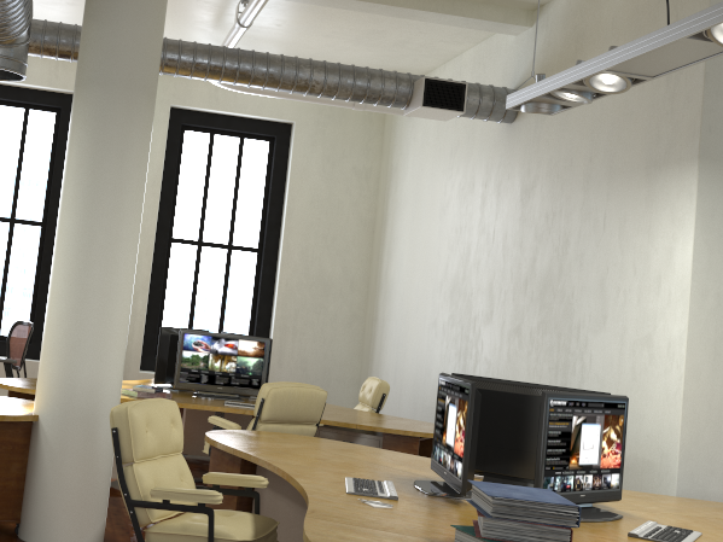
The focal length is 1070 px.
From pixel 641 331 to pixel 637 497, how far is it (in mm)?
1687

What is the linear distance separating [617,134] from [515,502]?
4.83 metres

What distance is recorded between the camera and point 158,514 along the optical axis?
4.89 m

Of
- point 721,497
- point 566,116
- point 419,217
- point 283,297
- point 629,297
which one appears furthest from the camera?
point 283,297

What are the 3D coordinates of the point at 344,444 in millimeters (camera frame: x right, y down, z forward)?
(-118, 1085, 6831)

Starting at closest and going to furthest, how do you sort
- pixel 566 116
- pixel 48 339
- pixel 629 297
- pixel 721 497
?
pixel 48 339 → pixel 721 497 → pixel 629 297 → pixel 566 116

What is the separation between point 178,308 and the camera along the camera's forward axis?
20.8 meters

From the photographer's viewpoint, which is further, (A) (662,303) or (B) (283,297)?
(B) (283,297)

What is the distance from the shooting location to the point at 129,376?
12807mm

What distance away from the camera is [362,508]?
178 inches

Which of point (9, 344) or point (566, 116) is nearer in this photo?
point (566, 116)

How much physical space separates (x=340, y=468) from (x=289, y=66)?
14.9 ft

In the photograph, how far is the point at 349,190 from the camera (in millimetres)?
13632

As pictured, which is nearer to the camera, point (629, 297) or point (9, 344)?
point (629, 297)

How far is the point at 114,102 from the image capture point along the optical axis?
6.33 meters

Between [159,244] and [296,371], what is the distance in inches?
91.0

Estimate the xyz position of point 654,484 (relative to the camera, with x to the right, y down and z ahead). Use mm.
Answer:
(1824, 1340, 7195)

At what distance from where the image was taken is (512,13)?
9676 mm

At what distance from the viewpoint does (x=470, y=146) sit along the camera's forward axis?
1085 cm

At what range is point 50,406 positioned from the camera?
6.24 m

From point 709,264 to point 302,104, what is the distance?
7.33 meters

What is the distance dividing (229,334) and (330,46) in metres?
3.84

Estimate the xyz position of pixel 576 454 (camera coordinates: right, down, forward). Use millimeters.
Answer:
(961, 830, 5130)
